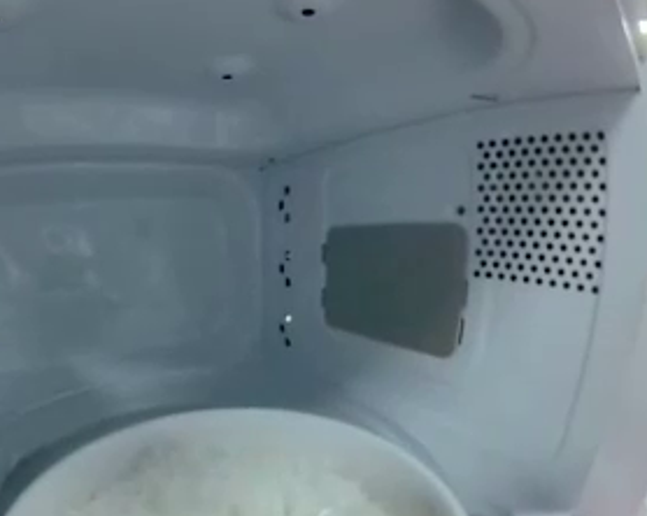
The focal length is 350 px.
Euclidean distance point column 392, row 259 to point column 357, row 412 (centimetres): 9.9
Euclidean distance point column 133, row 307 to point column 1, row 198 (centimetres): 12.2
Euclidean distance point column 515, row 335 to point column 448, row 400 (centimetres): 5.0
